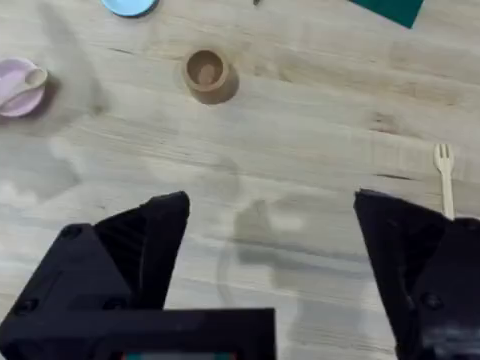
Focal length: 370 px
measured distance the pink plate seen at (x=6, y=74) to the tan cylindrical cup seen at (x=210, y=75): 268 mm.
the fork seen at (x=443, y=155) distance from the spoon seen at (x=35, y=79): 546 mm.
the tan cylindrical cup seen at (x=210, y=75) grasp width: 56 mm.
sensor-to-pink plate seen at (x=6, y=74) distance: 477 mm.
